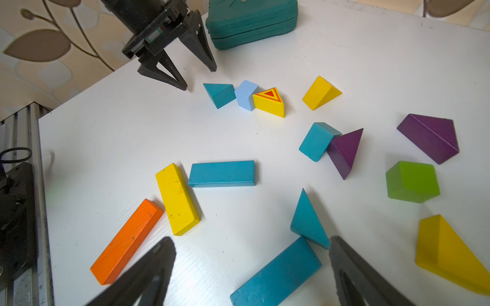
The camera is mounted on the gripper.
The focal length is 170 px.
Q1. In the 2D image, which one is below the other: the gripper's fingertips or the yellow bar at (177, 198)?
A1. In the 2D image, the gripper's fingertips are below the yellow bar at (177, 198).

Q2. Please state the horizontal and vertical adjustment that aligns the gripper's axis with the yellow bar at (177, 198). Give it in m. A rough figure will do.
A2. It's 0.10m left and 0.07m down.

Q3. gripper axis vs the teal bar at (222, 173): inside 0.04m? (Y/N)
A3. N

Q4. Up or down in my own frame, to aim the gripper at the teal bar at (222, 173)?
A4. It's down in the gripper's frame.

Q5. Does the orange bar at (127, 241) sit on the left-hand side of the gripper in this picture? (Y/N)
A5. Y

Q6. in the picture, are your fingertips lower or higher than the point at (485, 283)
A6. In the picture, the fingertips appear higher than the point at (485, 283).

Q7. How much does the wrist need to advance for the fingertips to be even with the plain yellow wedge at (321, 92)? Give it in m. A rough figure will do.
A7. Around 0.21m forward.

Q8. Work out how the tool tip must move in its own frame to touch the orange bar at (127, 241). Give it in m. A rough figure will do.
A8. Move 0.15m left, 0.10m down and 0.08m forward.

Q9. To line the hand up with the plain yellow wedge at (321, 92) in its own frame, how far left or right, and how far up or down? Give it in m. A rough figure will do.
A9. Move 0.11m right and 0.04m up.

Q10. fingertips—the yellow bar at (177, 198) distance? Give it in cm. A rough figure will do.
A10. Around 16cm to the yellow bar at (177, 198).

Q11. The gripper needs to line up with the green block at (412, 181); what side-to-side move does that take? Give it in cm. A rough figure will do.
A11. Roughly 16cm right for the green block at (412, 181).

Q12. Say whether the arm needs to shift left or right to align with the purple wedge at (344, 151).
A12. Pretty sure it's right.

